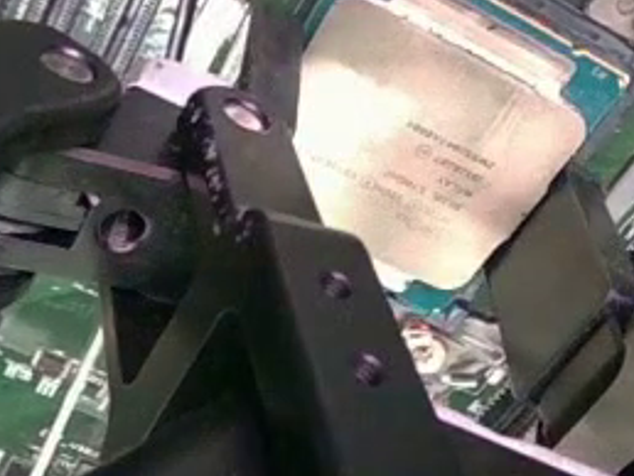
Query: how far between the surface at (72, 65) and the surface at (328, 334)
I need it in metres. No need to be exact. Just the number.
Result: 0.05
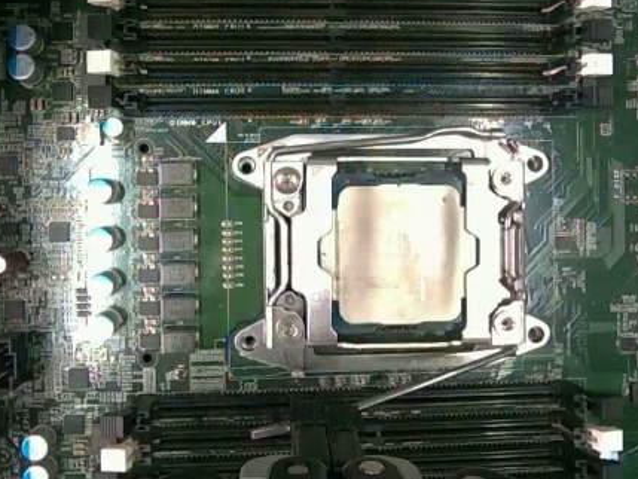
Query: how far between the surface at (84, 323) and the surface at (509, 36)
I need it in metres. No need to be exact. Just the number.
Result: 0.17
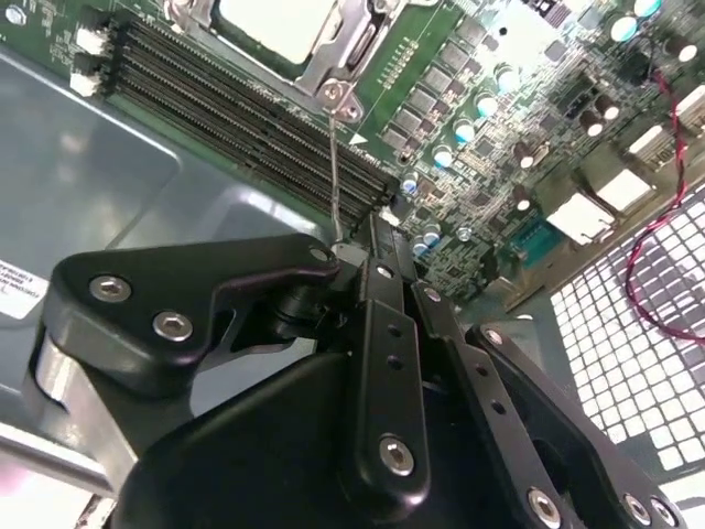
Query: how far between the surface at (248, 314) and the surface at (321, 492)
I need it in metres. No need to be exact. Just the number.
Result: 0.05
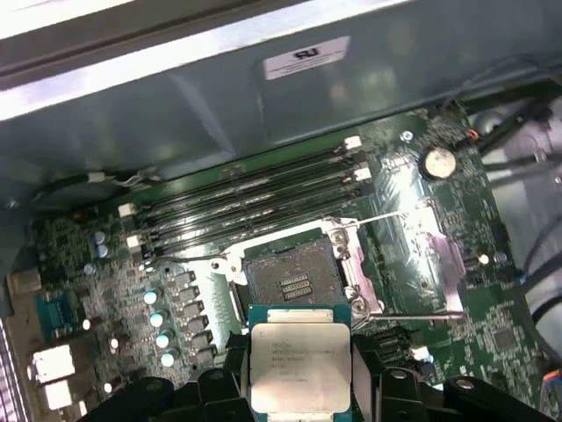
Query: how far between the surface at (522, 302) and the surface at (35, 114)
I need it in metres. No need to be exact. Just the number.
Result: 0.26
